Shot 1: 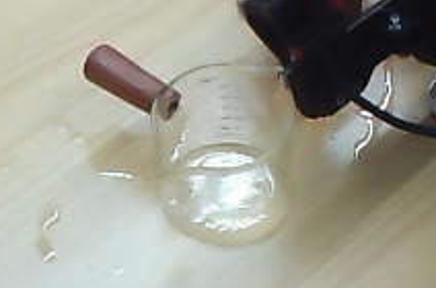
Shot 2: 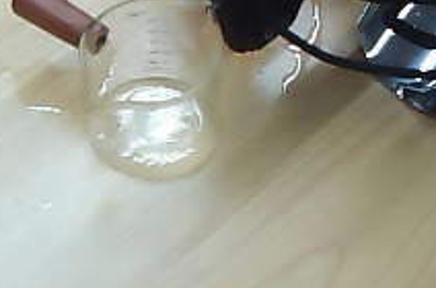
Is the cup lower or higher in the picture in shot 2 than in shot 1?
Higher.
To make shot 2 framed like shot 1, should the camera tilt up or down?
Up.
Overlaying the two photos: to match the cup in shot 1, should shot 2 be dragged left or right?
Right.
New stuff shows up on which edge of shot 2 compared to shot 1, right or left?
Right.
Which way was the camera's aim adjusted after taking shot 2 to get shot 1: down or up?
Up.
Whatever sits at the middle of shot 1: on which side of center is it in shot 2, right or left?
Left.
